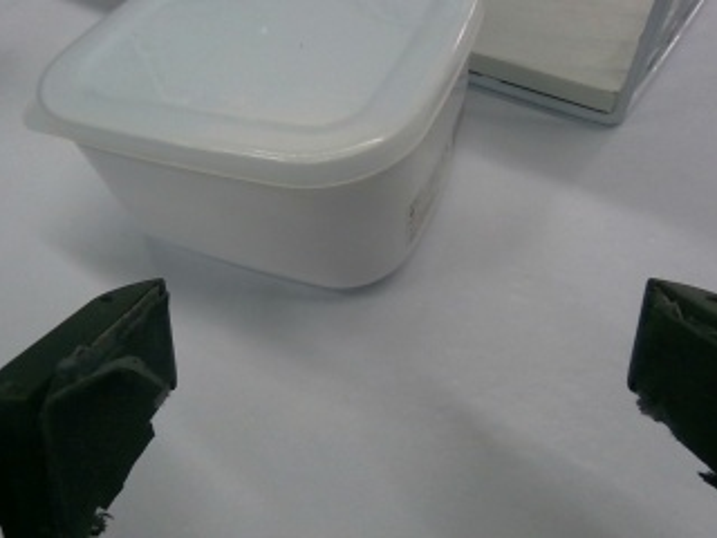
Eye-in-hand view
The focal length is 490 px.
(1) Next: the surface at (294, 288) or the surface at (422, 45), which is closer to the camera?
Solution: the surface at (422, 45)
(2) Next: the surface at (296, 449) or the surface at (545, 182), which is closer to the camera?
Solution: the surface at (296, 449)
(3) Next: the surface at (523, 348) or the surface at (570, 182), which is closer to the camera?
Solution: the surface at (523, 348)
